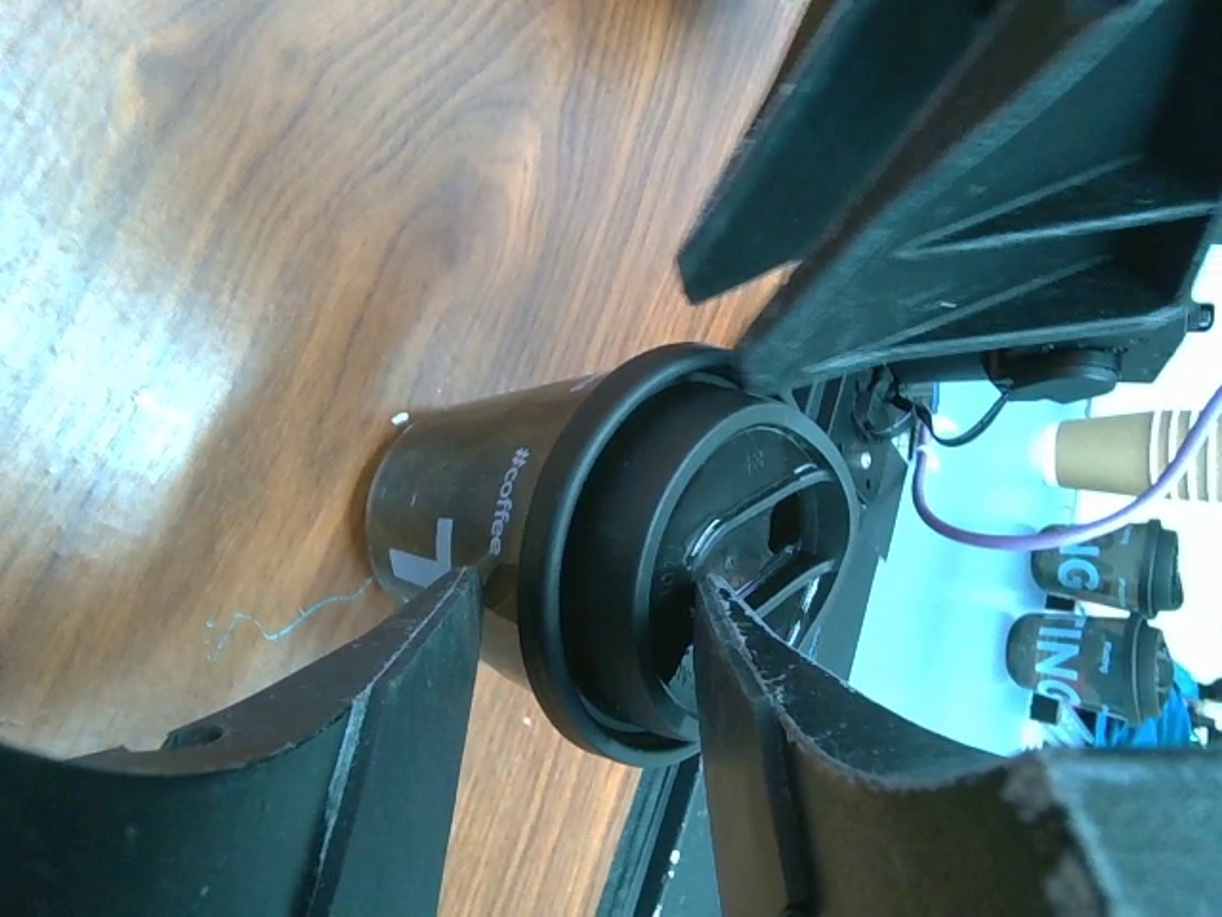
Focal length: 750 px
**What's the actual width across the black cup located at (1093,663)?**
7.3 centimetres

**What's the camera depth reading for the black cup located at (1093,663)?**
57.2 centimetres

